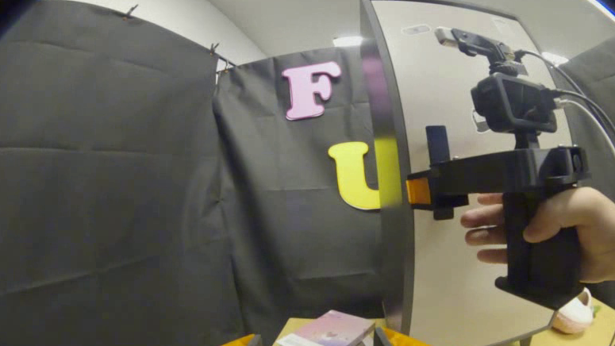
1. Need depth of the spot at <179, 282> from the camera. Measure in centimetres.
75.6 cm
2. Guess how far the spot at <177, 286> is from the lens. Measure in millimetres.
739 mm
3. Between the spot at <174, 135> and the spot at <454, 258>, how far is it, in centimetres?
100.3 cm
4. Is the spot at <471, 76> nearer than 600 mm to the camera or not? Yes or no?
yes
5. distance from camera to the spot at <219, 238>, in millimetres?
1001 mm
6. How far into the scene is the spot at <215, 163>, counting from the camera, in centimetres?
109.9 cm
